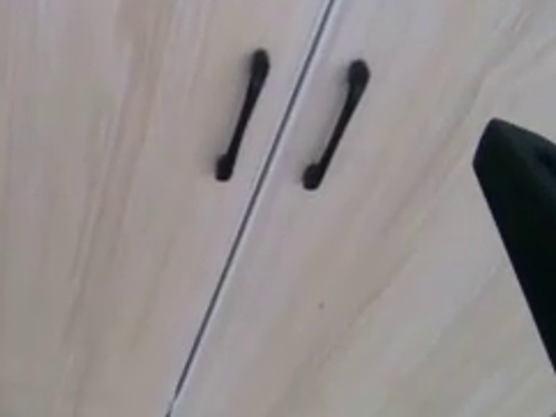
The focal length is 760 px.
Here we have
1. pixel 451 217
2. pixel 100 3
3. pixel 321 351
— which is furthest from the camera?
pixel 321 351

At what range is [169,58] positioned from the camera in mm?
551

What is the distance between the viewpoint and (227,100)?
587 mm

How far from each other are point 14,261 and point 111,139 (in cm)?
20.1

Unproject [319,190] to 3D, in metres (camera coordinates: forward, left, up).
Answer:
(0.680, -0.033, 0.016)

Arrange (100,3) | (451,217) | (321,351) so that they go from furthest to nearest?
(321,351) → (451,217) → (100,3)

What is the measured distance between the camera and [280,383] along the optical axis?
94.5 centimetres

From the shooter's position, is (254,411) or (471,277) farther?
(254,411)

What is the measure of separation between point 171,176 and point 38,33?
17.7 cm

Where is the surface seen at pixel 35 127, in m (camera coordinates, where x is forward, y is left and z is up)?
(0.588, 0.194, 0.064)

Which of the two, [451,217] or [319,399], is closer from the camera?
[451,217]

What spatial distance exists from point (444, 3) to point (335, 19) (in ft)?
0.239

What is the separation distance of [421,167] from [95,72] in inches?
11.22

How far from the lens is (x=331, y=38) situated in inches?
21.81

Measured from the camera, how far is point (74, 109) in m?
0.579

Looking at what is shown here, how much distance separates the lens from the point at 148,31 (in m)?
0.529

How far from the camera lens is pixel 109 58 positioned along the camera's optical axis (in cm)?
54.5

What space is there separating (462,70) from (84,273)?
0.394 m

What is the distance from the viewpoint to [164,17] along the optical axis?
52.2 centimetres

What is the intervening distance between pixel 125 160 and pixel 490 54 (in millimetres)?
289

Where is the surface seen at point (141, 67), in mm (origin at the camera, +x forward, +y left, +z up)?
(554, 101, 104)

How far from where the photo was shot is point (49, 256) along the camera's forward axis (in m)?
0.719
